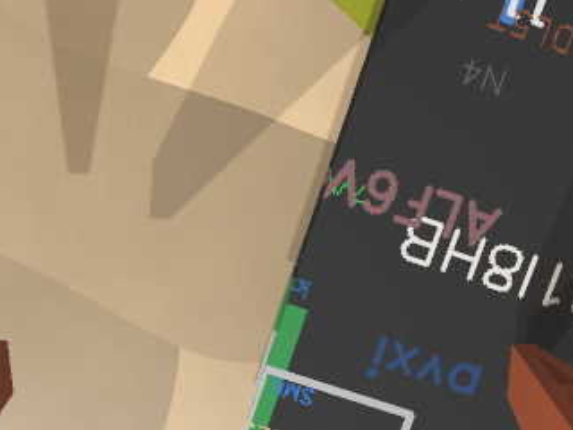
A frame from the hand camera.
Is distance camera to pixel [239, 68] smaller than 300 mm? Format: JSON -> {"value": true}
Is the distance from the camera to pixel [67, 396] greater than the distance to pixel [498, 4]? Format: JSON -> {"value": true}
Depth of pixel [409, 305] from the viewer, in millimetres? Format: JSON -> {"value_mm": 143}
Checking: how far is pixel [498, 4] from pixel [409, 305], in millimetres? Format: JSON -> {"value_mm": 58}
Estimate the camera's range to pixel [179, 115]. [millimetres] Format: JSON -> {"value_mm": 167}
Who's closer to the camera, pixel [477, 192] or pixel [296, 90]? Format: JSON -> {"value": "pixel [477, 192]"}
